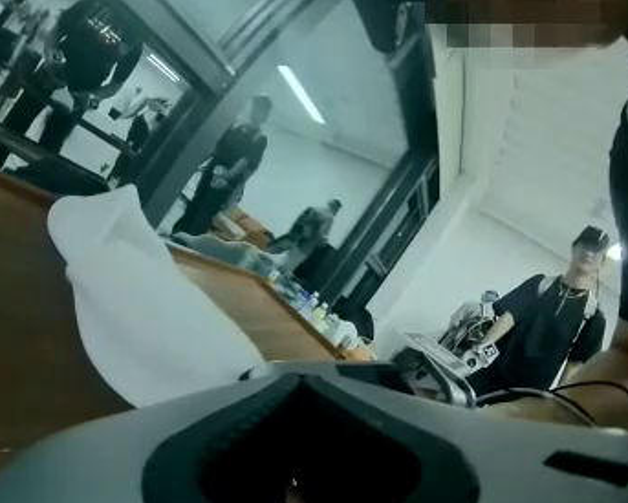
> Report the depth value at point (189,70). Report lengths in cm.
Maybe 61.9 cm.
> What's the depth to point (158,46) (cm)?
About 55.5 cm.
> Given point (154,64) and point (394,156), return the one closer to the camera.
Point (154,64) is nearer.
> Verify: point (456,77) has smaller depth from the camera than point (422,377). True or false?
False.
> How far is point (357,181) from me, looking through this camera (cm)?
Around 208.5 cm.
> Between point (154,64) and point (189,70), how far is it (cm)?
Just about 14.2 cm.
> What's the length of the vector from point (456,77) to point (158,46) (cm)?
Around 195.8 cm.
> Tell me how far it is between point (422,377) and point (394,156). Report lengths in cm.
Close to 233.4 cm.
